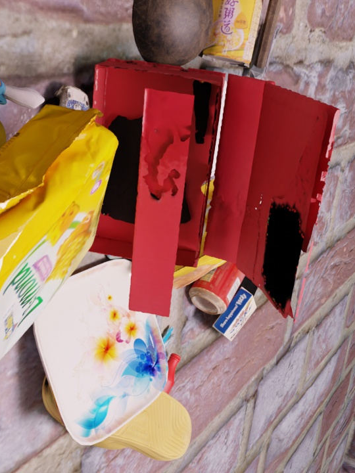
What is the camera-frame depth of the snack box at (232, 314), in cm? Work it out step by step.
Edges: (251, 293), (221, 333)
Actual size across the view ~ 8.8 cm
Size in the image = sqrt((251 - 221)**2 + (333 - 293)**2) = 50 px
Focal length ~ 600 px
Distance = focal length * actual size / size in the image = 600 * 8.8 / 50 = 105.6 cm
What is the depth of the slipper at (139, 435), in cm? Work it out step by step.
Edges: (44, 406), (191, 424)
Actual size across the view ~ 18.9 cm
Size in the image = sqrt((191 - 44)**2 + (424 - 406)**2) = 148 px
Distance = focal length * actual size / size in the image = 600 * 18.9 / 148 = 76.6 cm
